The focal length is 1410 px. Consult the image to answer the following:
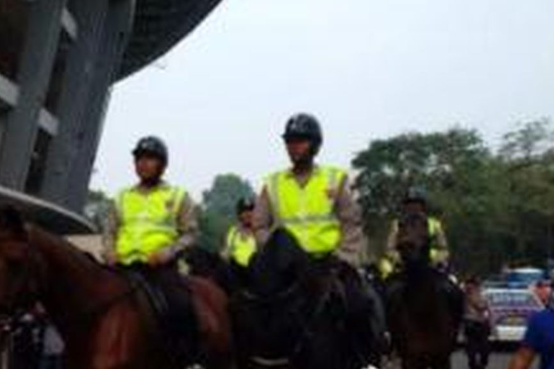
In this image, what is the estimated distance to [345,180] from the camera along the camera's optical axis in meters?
9.74

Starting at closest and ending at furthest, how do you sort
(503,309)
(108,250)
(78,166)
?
1. (108,250)
2. (503,309)
3. (78,166)

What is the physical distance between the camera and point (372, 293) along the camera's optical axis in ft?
33.9

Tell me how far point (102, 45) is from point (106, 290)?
48966mm

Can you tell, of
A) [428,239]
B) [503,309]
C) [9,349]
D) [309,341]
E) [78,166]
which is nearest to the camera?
[309,341]

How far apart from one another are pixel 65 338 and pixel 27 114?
113 ft

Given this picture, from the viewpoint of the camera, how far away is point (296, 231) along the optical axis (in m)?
9.63

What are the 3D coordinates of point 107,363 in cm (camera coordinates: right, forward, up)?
(-114, 943, -120)

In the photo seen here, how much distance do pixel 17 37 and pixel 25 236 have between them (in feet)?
135

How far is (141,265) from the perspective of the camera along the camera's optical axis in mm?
10401

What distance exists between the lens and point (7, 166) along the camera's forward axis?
43.5m

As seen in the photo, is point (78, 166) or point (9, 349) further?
point (78, 166)

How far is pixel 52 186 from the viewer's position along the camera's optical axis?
5086 cm

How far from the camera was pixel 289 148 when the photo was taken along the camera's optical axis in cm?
956

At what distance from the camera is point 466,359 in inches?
1278

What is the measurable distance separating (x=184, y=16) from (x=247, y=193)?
56.7m

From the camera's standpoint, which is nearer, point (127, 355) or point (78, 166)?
point (127, 355)

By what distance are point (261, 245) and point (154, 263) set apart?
1.39 metres

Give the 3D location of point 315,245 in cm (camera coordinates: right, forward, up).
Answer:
(26, 962, -42)

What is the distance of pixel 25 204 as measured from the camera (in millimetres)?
43928

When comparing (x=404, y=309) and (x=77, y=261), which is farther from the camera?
(x=404, y=309)

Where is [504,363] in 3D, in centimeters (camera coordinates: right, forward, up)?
(517, 3221, -408)

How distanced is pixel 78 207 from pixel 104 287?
4938 cm
